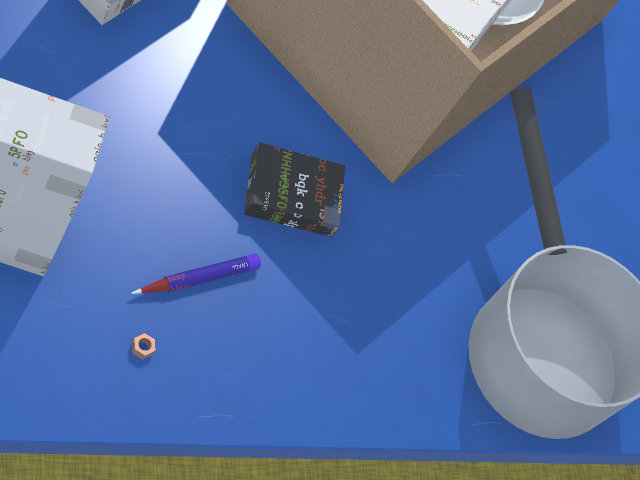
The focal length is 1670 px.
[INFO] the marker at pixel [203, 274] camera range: 1.6 m.
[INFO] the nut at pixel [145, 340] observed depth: 1.5 m.
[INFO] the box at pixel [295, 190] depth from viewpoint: 1.7 m.
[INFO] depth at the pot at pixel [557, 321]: 1.7 m.
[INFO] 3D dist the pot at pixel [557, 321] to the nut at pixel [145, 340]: 0.4 m.
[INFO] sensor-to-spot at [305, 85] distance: 1.7 m.
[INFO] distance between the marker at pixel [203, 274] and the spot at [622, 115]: 0.6 m.
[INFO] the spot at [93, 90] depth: 1.7 m.
